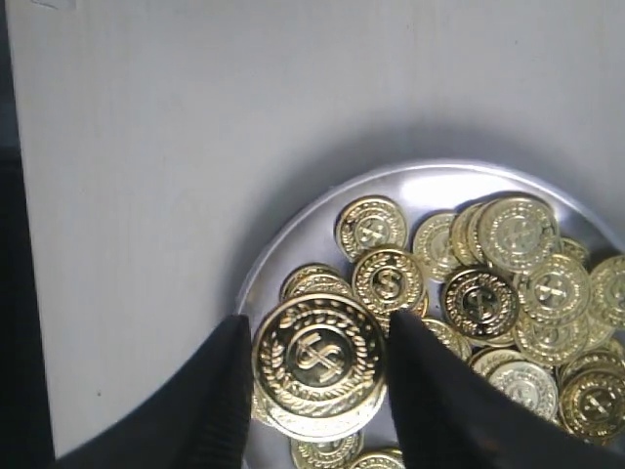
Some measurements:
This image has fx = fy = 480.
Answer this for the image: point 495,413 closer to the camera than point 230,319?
Yes

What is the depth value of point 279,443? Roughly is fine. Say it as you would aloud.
Twenty-three centimetres

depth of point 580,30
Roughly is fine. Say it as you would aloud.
Twenty-four centimetres

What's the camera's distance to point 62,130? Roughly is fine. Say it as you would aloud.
Twenty-three centimetres

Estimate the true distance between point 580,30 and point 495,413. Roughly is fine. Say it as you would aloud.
Twenty-three centimetres

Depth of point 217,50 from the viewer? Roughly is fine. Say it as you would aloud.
Twenty-three centimetres

